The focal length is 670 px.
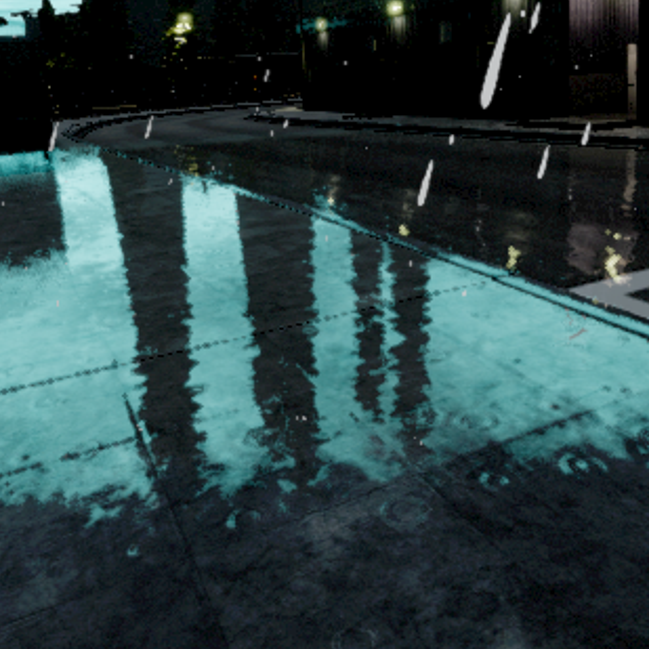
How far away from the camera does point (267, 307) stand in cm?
660

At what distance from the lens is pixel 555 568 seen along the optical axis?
314 cm

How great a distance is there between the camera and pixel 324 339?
18.9ft

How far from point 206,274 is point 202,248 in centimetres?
126

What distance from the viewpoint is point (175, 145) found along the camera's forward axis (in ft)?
89.5

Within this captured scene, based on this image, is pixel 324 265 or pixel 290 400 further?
pixel 324 265

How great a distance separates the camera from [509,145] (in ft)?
66.4

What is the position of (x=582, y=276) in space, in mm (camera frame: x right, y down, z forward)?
(2992, -589, 7679)

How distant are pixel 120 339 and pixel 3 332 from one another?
124 cm

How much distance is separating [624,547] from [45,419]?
3.63 m

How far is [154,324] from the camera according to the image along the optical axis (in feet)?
20.9

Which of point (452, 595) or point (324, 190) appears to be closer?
point (452, 595)

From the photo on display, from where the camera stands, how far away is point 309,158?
20223 mm

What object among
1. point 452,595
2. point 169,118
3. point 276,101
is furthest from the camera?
point 276,101

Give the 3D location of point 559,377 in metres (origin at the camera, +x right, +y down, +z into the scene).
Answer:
(1.66, 0.34, 4.81)

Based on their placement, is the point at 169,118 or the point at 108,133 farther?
the point at 169,118

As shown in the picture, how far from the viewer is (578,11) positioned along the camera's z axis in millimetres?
22526

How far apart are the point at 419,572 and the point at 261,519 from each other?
2.81 feet

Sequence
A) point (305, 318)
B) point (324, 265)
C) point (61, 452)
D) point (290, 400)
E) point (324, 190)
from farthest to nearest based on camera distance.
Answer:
point (324, 190) → point (324, 265) → point (305, 318) → point (290, 400) → point (61, 452)

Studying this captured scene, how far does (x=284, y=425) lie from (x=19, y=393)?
2.12 meters

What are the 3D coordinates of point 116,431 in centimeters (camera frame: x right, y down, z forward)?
(-133, 64, 457)

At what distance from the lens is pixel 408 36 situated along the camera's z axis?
31882 mm

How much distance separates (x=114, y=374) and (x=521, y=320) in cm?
338
